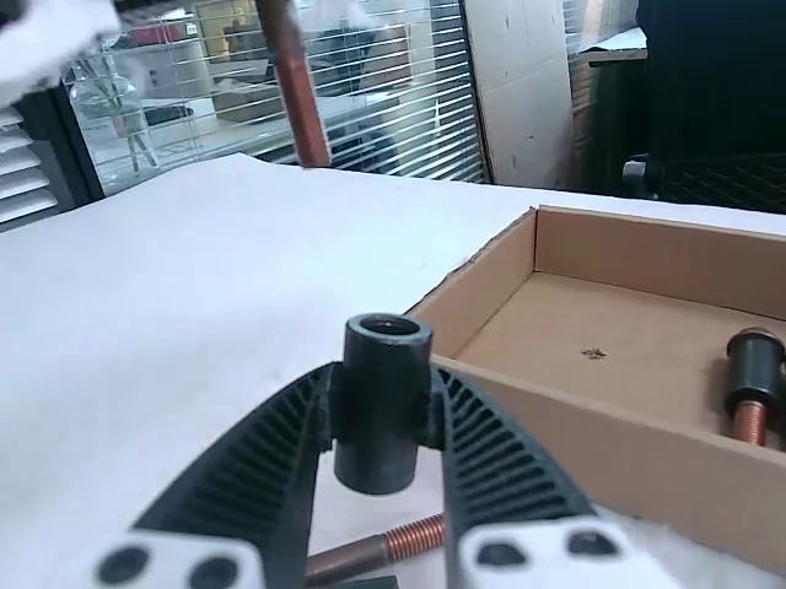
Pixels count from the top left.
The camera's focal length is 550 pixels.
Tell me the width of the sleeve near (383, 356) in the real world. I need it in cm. 2.1 centimetres
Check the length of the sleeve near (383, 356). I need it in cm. 3.9 centimetres
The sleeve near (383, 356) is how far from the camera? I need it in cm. 11.0 centimetres
